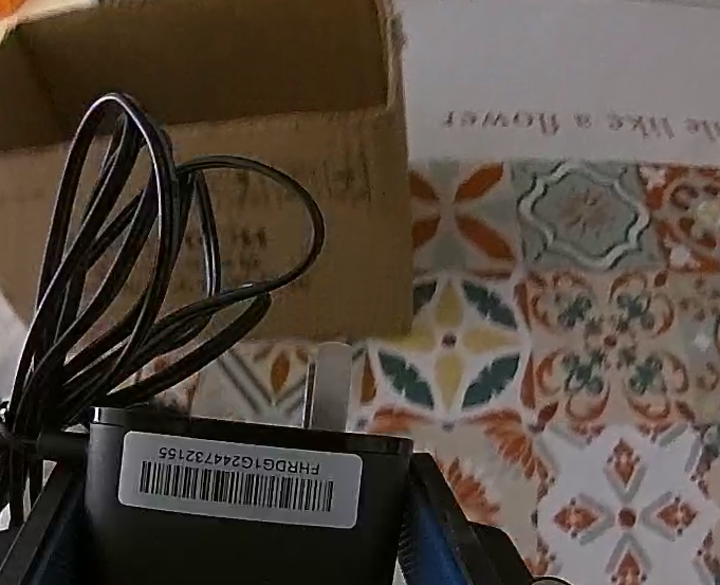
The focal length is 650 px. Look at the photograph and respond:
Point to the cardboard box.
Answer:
(192,126)

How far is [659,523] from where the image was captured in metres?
0.28

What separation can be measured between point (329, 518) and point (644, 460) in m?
0.26

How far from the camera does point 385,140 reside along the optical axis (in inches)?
9.56

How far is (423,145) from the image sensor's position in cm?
45.7

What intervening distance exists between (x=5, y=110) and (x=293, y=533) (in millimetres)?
346

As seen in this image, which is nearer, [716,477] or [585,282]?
[716,477]

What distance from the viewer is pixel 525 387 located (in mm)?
330

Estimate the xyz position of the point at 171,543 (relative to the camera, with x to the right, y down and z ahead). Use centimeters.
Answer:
(-2.7, 3.8, 8.9)

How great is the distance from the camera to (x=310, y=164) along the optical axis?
250 mm

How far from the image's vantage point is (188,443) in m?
0.09

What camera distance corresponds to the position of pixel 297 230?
280mm

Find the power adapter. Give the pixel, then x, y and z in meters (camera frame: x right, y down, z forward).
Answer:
(240, 546), at (-0.017, 0.038, 0.091)

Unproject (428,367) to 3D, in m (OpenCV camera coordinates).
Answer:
(0.037, 0.039, 0.343)

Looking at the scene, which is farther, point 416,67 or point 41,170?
point 416,67

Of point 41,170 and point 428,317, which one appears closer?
point 41,170

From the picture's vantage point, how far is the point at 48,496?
0.288 feet

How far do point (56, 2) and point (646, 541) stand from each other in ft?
5.19

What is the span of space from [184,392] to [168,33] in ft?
0.69
